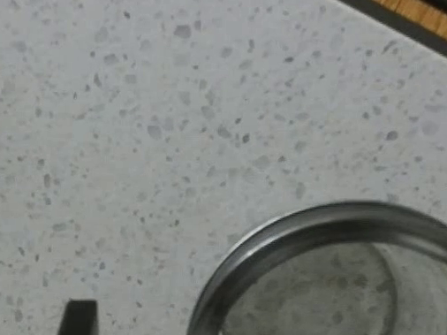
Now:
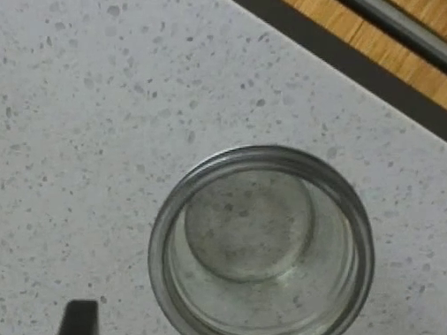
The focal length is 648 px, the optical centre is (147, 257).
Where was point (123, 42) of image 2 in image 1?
[198, 73]
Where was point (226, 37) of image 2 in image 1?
[339, 52]
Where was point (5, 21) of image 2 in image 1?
[36, 60]
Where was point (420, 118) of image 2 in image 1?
out of view
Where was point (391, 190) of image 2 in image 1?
out of view
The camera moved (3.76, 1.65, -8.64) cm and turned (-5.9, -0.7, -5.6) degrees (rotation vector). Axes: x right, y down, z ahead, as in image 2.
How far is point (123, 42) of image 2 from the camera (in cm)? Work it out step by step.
Same point in image 1: (198, 73)
Lens distortion: small
Without the rotation = (198, 73) rotated by (5.9, 0.7, 5.6) degrees = (230, 5)
Shift in x = 230 - 123 = 107 px
Pixels from centre = 230 - 147 = 83 px
Depth = (focal length * move right - pixels from centre * move ahead) / shift = (648 * 3.76 - 83 * (-8.64)) / 107 = (2436.48 - (-717.12)) / 107 = 3153.6 / 107 = 29.5 cm
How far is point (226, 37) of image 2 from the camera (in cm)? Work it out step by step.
Same point in image 1: (339, 52)
Lens distortion: small
Without the rotation = (339, 52) rotated by (5.9, 0.7, 5.6) degrees = (378, -4)
Shift in x = 378 - 226 = 152 px
Pixels from centre = 378 - 147 = 231 px
Depth = (focal length * move right - pixels from centre * move ahead) / shift = (648 * 3.76 - 231 * (-8.64)) / 152 = (2436.48 - (-1995.84)) / 152 = 4432.32 / 152 = 29.2 cm
